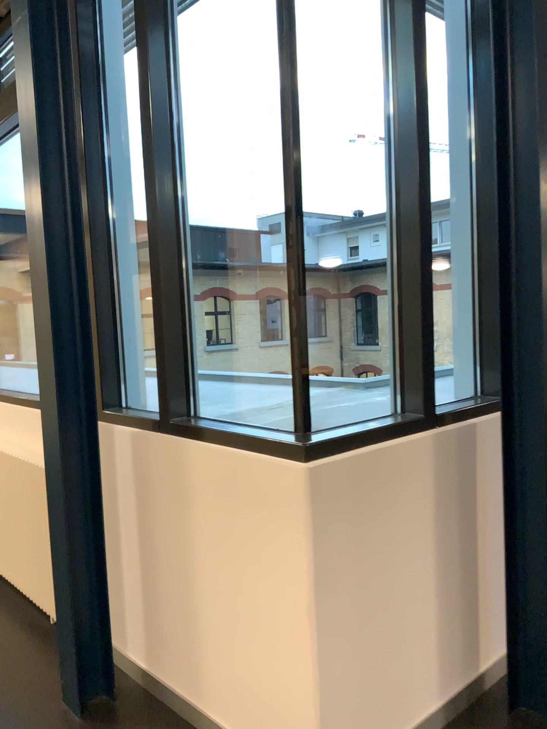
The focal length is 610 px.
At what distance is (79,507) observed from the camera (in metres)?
2.30

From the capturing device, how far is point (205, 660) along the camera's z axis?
216 cm

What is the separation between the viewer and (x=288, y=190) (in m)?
1.81

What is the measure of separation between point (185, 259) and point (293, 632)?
1328mm

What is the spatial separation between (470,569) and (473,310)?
102cm

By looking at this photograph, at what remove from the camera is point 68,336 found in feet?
7.59

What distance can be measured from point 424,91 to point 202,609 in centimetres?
195

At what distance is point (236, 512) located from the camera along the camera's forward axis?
6.40ft

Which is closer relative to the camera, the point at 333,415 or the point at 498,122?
the point at 498,122

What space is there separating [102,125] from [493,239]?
1678 mm

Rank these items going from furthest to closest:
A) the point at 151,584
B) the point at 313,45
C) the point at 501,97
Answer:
the point at 313,45 → the point at 151,584 → the point at 501,97

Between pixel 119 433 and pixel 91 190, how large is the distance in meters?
1.02

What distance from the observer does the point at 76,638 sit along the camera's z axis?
2357 millimetres

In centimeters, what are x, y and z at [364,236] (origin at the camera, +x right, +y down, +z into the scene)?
(33, -43, 220)

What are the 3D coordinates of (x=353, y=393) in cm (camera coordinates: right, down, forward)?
(35, 16, 261)

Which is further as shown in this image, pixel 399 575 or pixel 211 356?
pixel 211 356

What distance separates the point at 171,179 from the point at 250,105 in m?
2.57

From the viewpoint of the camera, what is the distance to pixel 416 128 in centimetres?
204

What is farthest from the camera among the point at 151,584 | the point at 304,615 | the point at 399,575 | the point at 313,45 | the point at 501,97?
the point at 313,45

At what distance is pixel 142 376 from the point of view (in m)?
2.69

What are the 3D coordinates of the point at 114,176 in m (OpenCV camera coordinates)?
(-0.69, -0.78, 2.65)

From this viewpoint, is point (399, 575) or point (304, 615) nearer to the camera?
point (304, 615)

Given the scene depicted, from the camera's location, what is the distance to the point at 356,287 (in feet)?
7.18
